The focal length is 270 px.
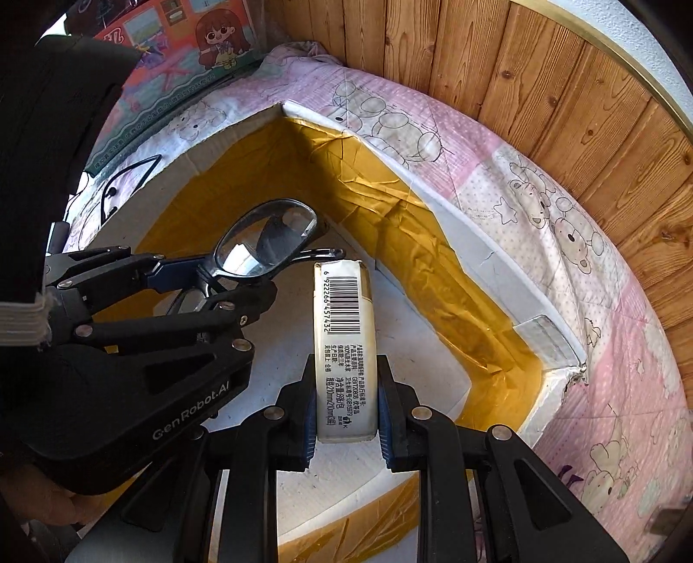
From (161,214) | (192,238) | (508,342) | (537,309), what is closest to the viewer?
(537,309)

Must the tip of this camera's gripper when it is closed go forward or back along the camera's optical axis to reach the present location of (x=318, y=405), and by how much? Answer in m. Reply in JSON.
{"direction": "back", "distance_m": 0.038}

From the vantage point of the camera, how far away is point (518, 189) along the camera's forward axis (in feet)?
0.81

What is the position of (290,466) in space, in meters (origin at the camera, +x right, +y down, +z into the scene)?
(-0.016, 0.050, 0.065)

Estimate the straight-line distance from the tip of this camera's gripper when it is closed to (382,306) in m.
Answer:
0.09

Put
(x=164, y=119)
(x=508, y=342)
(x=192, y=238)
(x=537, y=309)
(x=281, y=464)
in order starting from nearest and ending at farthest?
(x=281, y=464)
(x=537, y=309)
(x=508, y=342)
(x=192, y=238)
(x=164, y=119)

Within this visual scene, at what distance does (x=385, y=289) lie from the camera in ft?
0.70

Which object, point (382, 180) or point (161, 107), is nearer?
point (382, 180)

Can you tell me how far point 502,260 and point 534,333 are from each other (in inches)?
1.44

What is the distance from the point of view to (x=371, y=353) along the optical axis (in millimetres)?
100

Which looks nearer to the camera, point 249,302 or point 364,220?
point 249,302

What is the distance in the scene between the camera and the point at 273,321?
20.7 centimetres

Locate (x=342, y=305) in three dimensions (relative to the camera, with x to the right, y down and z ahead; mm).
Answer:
(-2, 5, 107)

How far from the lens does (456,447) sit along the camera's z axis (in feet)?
0.20

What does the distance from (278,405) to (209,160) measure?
0.15 meters

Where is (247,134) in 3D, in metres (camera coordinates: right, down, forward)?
(-0.064, -0.103, 0.142)

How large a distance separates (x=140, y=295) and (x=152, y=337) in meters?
0.14

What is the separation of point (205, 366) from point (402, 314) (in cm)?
16.1

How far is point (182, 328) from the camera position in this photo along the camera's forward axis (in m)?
0.08

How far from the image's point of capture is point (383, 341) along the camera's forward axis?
0.20 metres

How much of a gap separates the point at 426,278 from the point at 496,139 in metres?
0.27

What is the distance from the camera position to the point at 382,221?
0.506ft

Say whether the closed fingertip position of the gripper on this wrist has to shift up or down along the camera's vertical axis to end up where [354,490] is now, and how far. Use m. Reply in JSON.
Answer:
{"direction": "down", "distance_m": 0.113}

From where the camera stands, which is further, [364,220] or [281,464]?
[364,220]

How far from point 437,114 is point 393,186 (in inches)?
10.35

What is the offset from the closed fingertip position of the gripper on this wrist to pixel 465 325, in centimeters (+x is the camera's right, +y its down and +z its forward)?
(7.1, -1.7, 2.2)

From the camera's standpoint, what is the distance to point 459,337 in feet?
0.55
